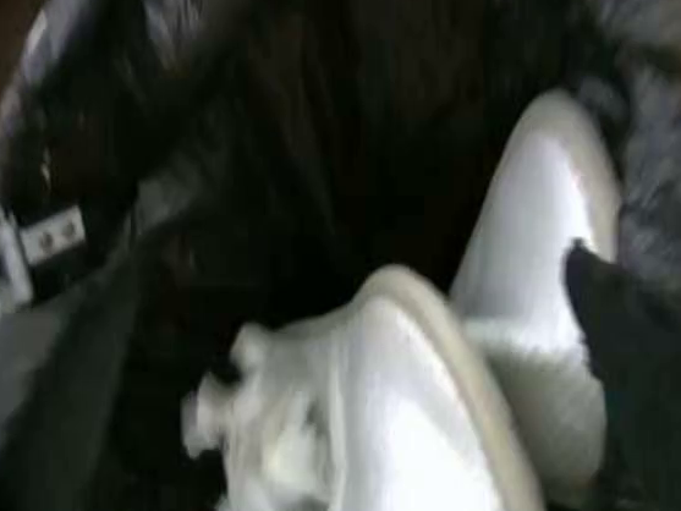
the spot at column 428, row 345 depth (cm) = 21.4
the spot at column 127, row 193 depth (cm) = 27.2
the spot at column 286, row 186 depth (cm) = 28.8
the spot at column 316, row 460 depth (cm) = 27.4
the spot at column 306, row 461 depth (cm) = 27.4
